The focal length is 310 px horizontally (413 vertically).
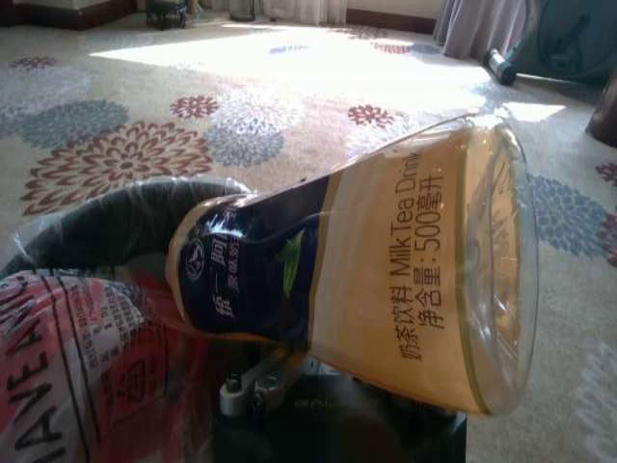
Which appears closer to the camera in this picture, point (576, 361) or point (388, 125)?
point (576, 361)

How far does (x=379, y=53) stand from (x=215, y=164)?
1.535 metres

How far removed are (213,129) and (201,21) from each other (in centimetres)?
163.5

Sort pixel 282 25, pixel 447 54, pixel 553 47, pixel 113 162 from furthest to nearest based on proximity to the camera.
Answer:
1. pixel 282 25
2. pixel 447 54
3. pixel 553 47
4. pixel 113 162

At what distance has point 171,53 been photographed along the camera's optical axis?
192.8 cm

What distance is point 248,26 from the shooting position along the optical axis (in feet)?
8.128

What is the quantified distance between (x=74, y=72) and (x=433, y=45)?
2.348m

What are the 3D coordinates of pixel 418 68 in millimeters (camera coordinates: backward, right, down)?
(-2003, 683, -817)

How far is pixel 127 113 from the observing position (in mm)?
1362

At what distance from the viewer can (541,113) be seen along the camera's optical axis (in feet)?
5.288

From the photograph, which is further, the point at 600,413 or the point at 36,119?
the point at 36,119

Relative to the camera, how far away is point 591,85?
1.883 metres

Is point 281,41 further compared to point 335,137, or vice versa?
point 281,41

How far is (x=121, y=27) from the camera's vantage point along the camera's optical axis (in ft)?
7.444

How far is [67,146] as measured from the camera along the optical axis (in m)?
1.160

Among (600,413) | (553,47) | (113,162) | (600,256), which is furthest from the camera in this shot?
(553,47)

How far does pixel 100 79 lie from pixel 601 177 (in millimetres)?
2285

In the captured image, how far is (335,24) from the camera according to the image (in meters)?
2.664

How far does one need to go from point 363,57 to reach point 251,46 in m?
0.759

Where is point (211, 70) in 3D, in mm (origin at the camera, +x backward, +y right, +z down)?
(-1760, -567, -706)

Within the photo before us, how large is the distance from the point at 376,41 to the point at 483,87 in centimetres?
88.7

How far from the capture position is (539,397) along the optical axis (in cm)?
62.1

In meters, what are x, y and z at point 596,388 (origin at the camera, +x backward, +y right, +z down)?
(-0.642, 0.583, 0.231)
